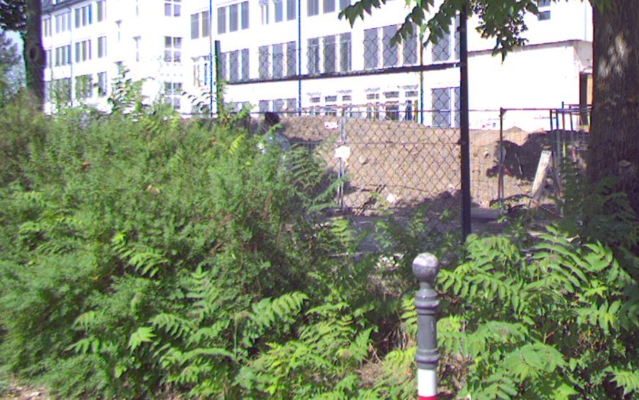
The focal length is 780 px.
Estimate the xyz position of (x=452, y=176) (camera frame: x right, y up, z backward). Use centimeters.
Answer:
(283, 47, -1618)

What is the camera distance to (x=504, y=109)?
12.8m

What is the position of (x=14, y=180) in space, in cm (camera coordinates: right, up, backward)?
(-215, 15, -588)

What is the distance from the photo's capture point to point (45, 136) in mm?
6129

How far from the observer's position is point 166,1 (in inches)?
2811

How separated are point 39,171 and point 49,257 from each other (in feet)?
2.08

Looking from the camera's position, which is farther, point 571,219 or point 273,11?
point 273,11

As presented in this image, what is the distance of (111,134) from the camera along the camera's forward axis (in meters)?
5.83

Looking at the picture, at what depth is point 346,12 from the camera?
3.85m

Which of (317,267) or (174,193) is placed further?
(317,267)

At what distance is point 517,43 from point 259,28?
6085 cm

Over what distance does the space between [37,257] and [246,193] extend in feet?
5.44

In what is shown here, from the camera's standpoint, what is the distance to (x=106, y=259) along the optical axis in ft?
15.6

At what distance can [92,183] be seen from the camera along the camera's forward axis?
495cm

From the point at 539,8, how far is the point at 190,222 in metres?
2.43

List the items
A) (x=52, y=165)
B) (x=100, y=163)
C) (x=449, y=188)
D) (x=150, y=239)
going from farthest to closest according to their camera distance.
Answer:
(x=449, y=188) → (x=100, y=163) → (x=52, y=165) → (x=150, y=239)

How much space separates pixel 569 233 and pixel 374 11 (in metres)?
1.65

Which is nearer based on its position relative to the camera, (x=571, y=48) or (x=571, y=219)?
(x=571, y=219)

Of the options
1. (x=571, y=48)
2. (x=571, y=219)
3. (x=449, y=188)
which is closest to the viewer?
(x=571, y=219)

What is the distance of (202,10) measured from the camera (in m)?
70.4

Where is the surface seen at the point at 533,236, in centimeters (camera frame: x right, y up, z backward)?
(122, -20, -433)

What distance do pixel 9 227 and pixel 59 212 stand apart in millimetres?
568

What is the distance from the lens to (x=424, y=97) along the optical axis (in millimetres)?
48078
